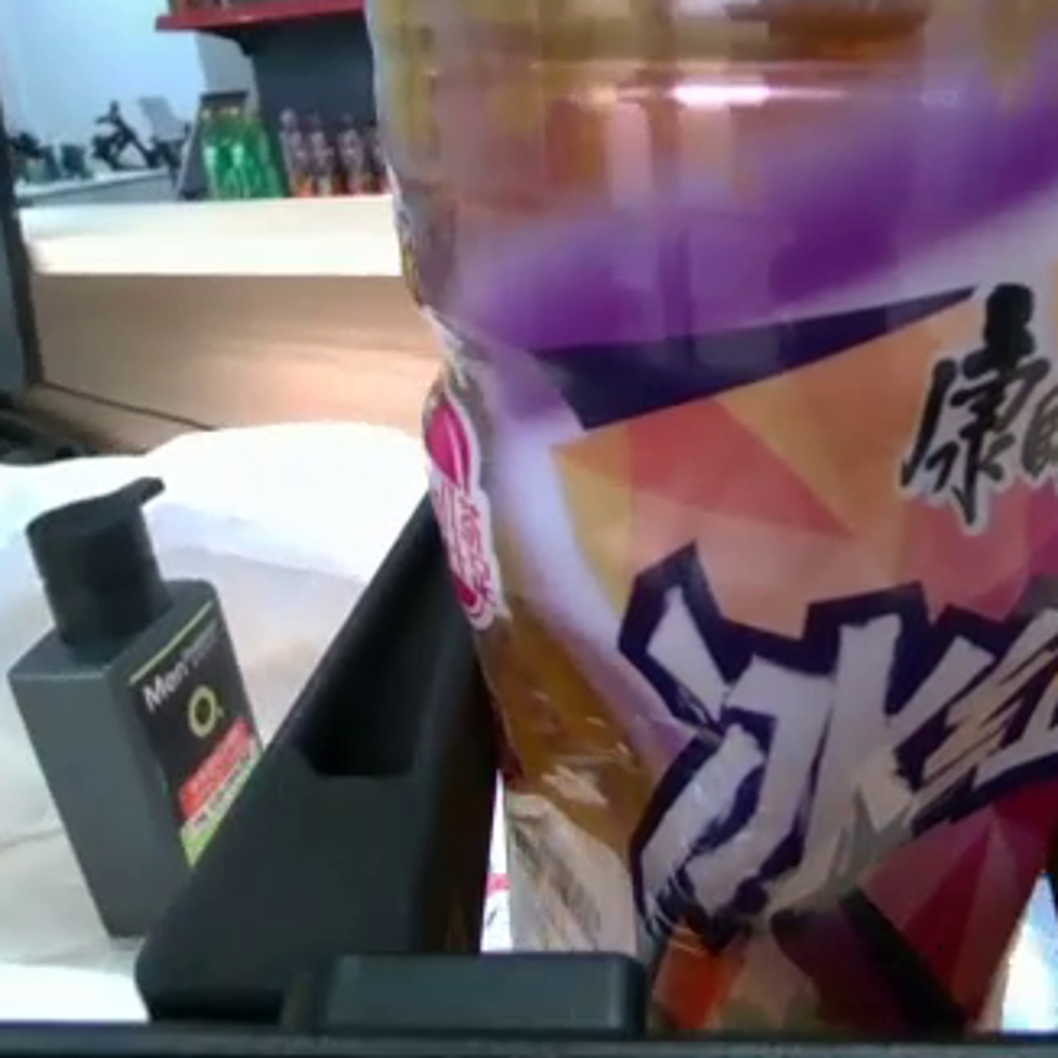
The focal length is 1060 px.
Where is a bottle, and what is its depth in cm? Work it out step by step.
Location: (128, 686)
Endpoints: (33, 744), (242, 672)
Size in pixels = sqrt((242 - 33)^2 + (744 - 672)^2) = 221 px
Actual size: about 6.5 cm
Distance = focal length * actual size / size in pixels = 1060 * 6.5 / 221 = 31.2 cm
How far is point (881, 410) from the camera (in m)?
0.061
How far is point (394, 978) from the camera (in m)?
0.061
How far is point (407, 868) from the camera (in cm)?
7.2
